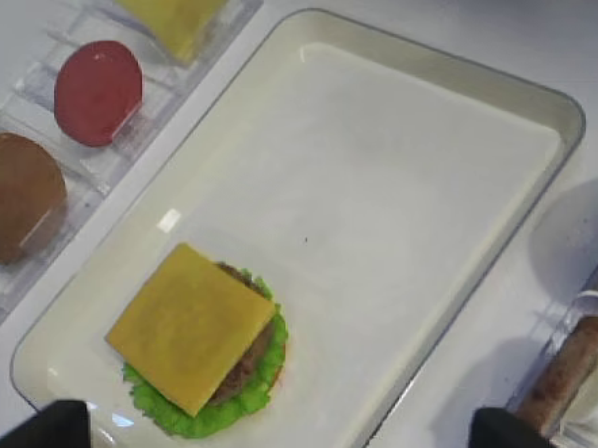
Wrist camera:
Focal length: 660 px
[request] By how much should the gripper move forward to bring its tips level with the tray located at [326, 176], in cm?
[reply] 38.1 cm.
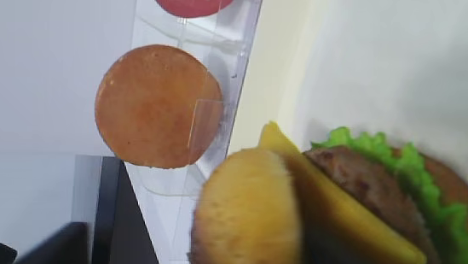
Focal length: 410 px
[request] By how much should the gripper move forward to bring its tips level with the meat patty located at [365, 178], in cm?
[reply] 1.4 cm.
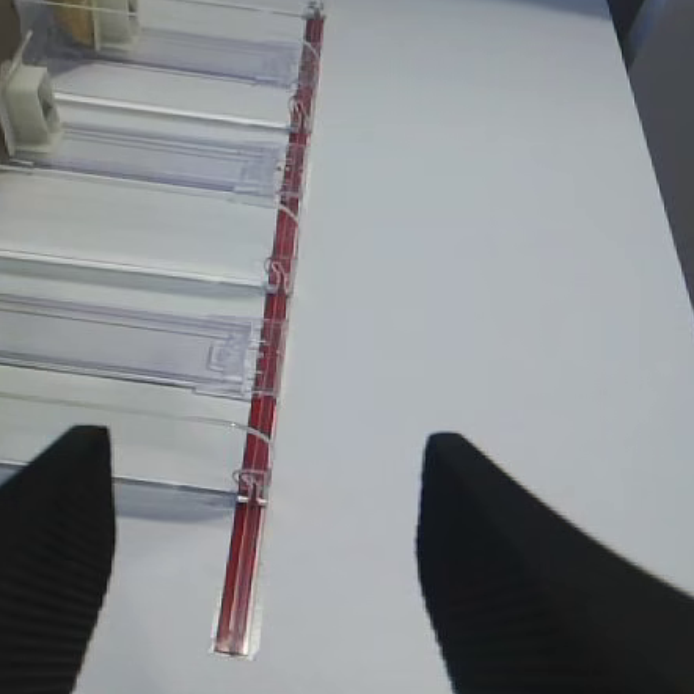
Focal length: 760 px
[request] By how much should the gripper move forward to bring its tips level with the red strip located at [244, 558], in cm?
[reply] 12.6 cm.
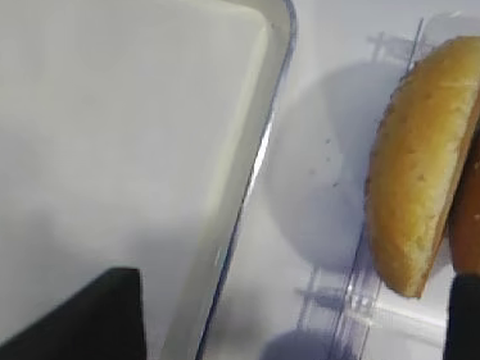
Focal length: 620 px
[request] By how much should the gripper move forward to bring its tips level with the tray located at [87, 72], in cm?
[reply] 19.2 cm.
